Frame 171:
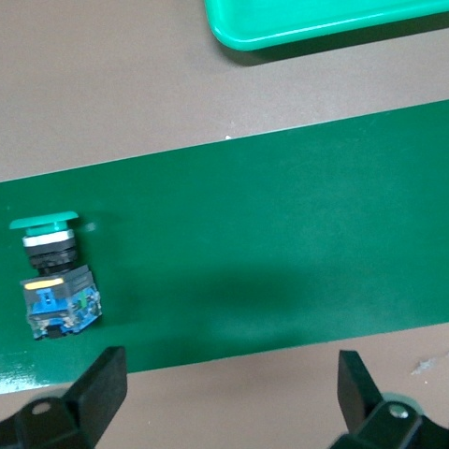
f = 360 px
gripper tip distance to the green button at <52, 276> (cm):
14.1
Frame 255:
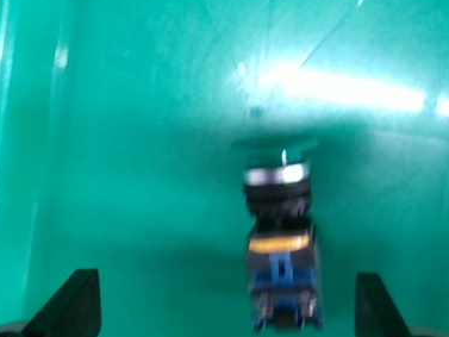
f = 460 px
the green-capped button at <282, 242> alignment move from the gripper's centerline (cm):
right: 1.9; up: 0.8
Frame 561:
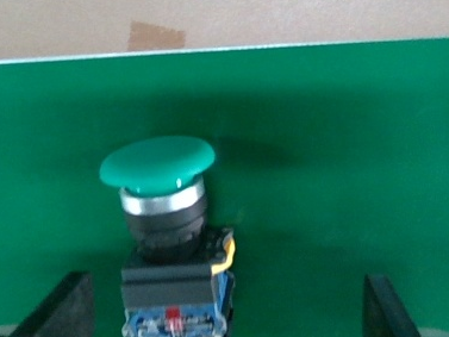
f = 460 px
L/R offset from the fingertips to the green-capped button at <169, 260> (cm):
left: 2.1
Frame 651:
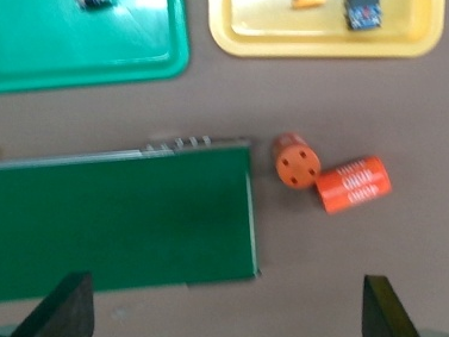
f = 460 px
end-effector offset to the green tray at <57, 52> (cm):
left: 22.1; up: 9.2; forward: 37.9
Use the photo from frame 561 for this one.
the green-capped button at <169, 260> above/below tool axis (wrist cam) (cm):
up: 1.2
